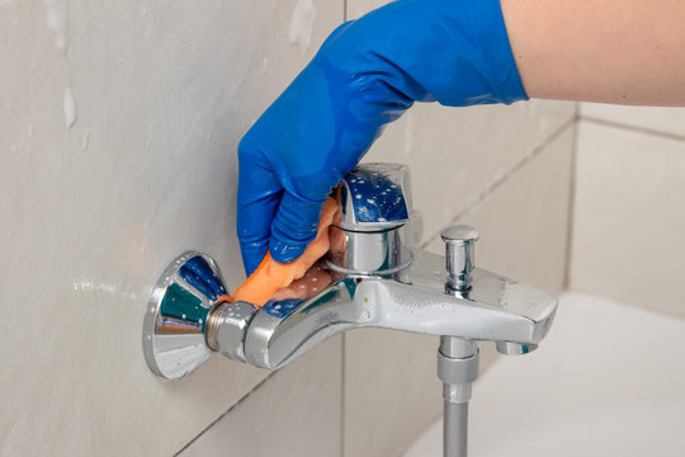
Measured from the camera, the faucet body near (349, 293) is 81.7 cm away.
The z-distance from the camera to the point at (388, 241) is 81.6 cm.
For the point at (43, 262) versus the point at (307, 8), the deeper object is the point at (307, 8).
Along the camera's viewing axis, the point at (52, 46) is 70.1 cm out.
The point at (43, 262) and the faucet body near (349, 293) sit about 16.8 cm from each other.
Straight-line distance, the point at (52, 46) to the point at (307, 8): 19.2 cm.
